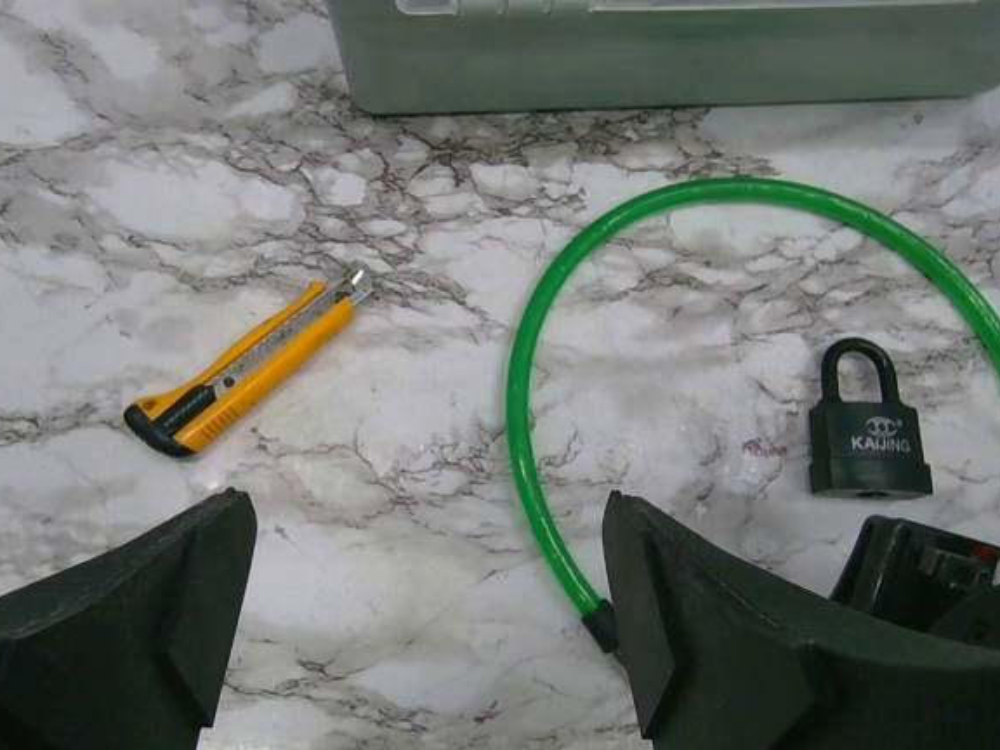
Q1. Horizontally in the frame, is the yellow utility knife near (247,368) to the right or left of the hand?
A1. Left

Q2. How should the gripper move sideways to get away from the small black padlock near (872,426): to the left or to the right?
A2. Left

